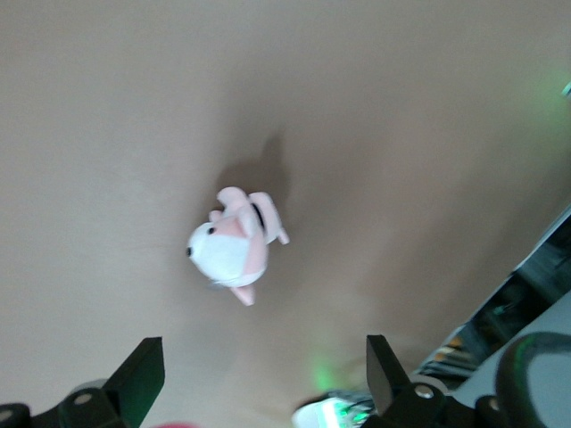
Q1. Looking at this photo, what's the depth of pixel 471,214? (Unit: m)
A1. 0.679 m

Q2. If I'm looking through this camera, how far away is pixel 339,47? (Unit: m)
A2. 0.491 m

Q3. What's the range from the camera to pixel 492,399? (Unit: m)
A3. 0.102 m

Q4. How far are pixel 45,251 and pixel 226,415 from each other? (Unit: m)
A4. 0.637 m

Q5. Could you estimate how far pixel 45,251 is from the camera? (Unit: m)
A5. 0.600 m

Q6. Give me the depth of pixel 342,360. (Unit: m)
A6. 0.867 m

